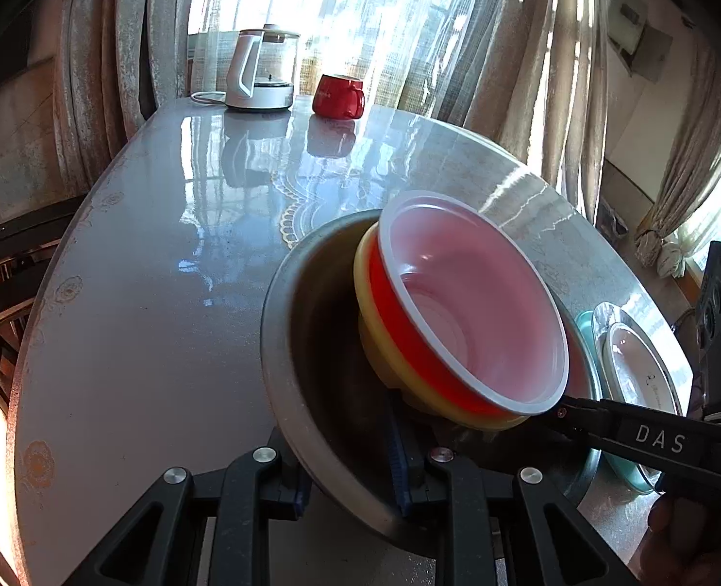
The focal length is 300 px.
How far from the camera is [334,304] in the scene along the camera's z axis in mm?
126

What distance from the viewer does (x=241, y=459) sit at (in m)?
0.07

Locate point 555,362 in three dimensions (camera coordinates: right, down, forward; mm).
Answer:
(96, 32, 121)

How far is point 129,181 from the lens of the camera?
0.751ft

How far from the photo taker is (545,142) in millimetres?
889

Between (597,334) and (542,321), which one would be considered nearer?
(542,321)

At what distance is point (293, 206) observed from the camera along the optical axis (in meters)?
0.25

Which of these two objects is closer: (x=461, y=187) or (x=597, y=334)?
(x=597, y=334)

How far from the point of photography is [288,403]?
0.08 metres

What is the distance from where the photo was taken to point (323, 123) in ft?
1.49

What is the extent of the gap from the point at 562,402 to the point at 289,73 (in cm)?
108.7

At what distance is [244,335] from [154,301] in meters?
0.06

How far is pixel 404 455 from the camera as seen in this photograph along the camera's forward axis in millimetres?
73

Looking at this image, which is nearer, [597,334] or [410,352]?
[410,352]

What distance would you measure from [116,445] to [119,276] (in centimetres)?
11.5

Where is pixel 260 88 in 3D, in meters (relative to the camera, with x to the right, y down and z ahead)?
(-0.166, -0.358, 0.404)

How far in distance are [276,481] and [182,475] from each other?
0.03 metres
